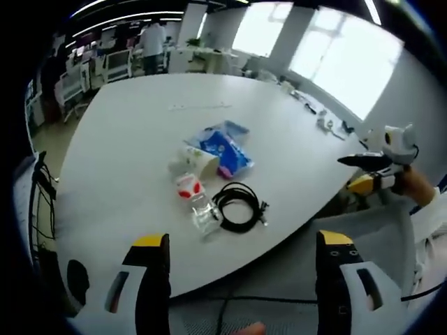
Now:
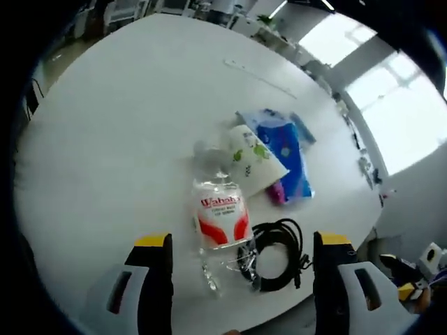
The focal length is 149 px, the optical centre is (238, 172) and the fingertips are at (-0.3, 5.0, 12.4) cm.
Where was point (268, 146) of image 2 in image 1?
[208, 149]
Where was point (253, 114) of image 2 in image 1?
[195, 136]
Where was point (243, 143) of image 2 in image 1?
[188, 154]
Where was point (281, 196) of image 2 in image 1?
[227, 173]
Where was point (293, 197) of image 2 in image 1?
[236, 170]
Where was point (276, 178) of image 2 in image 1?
[207, 162]
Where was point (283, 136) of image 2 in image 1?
[217, 139]
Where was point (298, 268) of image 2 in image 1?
[261, 211]
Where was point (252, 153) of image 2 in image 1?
[194, 156]
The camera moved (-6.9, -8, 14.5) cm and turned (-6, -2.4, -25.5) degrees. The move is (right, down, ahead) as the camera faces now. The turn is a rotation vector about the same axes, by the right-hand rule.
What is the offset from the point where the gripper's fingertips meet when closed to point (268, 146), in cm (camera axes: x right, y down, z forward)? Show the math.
In image 1: (208, 149)
Lens distortion: small
Corrected for the turn = (208, 149) rotated by (6, 2.4, 25.5) degrees = (230, 124)
Disparity in x = 230 − 268 = -38 px
Pixels from centre = 230 − 238 = -8 px
Depth = (focal length × move right − pixels from centre × move ahead) / disparity = (149 × (-6.9) − (-8) × 14.5) / (-38) = (-1028.1 − (-116)) / (-38) = -912.1 / (-38) = 24.0 cm
Right of the camera ≈ 5.1 cm
Down from the camera ≈ -4.3 cm
Offset = (right, down, depth) − fingertips = (5.1, -4.3, 24.0) − (-0.3, 5.0, 12.4) = (5.4, -9.3, 11.6) cm
Between the fingers? no
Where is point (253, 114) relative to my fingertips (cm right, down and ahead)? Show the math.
In image 1: (195, 136)
Lens distortion: small
Corrected for the turn = (195, 136) rotated by (6, 2.4, 25.5) degrees = (224, 106)
Disparity in x = 224 − 253 = -29 px
Pixels from centre = 224 − 238 = -14 px
Depth = (focal length × move right − pixels from centre × move ahead) / disparity = (149 × (-6.9) − (-14) × 14.5) / (-29) = (-1028.1 − (-203)) / (-29) = -825.1 / (-29) = 28.5 cm
Right of the camera ≈ 3.1 cm
Down from the camera ≈ -11.7 cm
Offset = (right, down, depth) − fingertips = (3.1, -11.7, 28.5) − (-0.3, 5.0, 12.4) = (3.4, -16.7, 16.1) cm
Between the fingers? no
